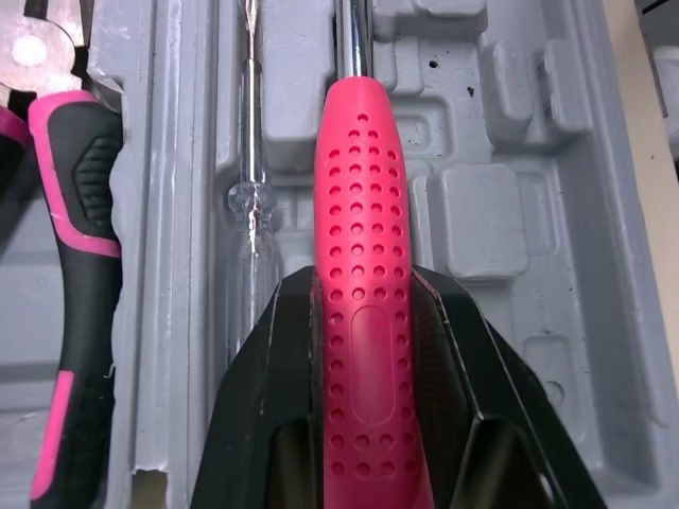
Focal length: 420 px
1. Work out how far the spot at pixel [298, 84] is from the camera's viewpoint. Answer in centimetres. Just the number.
11.1
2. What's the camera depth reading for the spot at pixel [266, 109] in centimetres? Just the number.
10.9
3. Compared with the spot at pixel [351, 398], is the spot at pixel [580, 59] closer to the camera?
No.
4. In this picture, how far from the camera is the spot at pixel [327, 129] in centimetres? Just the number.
10.3
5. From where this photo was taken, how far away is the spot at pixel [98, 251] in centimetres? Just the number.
10.1
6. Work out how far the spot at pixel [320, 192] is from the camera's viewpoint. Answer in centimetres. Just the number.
10.0
